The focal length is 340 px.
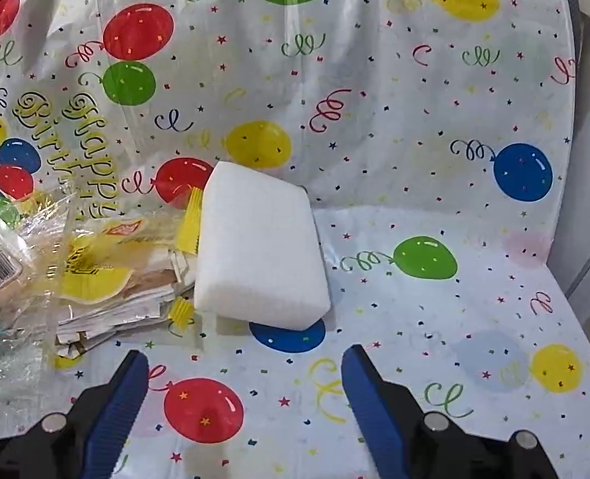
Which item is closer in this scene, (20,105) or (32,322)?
(32,322)

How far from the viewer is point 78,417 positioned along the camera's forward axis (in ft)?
0.21

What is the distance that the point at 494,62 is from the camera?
18.3cm

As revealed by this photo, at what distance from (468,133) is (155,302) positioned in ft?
0.78

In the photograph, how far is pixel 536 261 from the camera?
0.787ft

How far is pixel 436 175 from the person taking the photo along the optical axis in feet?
0.77

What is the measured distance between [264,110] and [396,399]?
7.69 inches

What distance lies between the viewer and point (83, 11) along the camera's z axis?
16.4 cm

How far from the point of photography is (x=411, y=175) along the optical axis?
9.43 inches

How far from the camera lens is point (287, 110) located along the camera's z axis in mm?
221

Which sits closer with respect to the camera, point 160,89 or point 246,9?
point 246,9

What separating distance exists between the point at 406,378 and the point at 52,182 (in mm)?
305

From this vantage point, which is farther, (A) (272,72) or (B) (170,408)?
(A) (272,72)

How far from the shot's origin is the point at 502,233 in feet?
0.80

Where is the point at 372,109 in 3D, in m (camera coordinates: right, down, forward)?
(0.054, -0.088, 0.216)

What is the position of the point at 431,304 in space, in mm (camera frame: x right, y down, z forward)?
(91, 41, 211)

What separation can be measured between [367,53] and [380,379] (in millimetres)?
193

